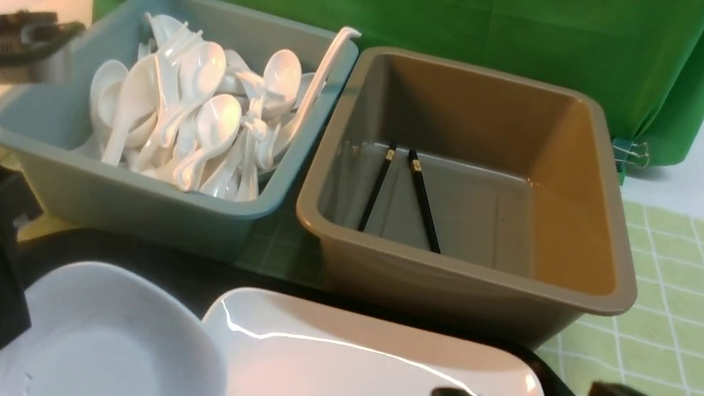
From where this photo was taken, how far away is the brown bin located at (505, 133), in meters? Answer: 0.635 m, roughly.
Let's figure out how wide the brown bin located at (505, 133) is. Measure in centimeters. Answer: Probably around 23.0 cm.
